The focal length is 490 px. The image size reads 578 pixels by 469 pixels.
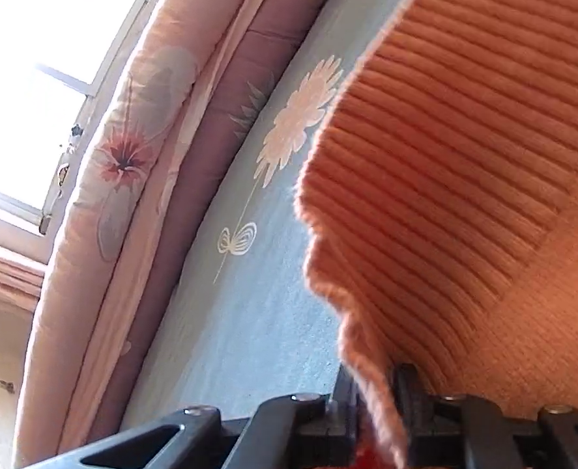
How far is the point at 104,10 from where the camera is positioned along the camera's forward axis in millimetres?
2010

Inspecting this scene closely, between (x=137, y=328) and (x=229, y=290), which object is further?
(x=137, y=328)

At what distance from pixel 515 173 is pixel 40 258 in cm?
244.5

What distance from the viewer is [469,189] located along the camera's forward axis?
129mm

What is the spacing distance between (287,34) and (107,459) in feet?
2.055

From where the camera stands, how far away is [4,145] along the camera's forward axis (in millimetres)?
2104

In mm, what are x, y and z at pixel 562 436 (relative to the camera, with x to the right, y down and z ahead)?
(48, 37, 72)

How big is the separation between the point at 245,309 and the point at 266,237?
5.7cm

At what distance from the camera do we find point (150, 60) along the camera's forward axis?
1.982 ft

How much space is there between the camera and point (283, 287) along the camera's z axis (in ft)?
0.984

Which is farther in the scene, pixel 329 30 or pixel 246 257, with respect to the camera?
pixel 329 30

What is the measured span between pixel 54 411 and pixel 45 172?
178.8 centimetres

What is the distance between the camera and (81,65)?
2.072 meters

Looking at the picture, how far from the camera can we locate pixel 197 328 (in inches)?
17.77

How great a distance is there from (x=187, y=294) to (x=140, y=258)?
15.7cm

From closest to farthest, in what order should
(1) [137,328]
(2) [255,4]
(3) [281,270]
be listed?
(3) [281,270] < (2) [255,4] < (1) [137,328]

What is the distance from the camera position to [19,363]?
216.4 cm

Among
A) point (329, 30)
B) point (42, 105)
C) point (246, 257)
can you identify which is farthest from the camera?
point (42, 105)

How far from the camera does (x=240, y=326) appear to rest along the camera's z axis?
34.5 cm

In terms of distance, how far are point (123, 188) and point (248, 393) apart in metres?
0.440

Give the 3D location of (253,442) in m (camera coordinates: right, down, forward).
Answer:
(-0.007, 0.037, 0.082)

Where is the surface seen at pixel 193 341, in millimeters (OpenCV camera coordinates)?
(-93, 100, 450)

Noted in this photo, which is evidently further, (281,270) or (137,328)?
(137,328)
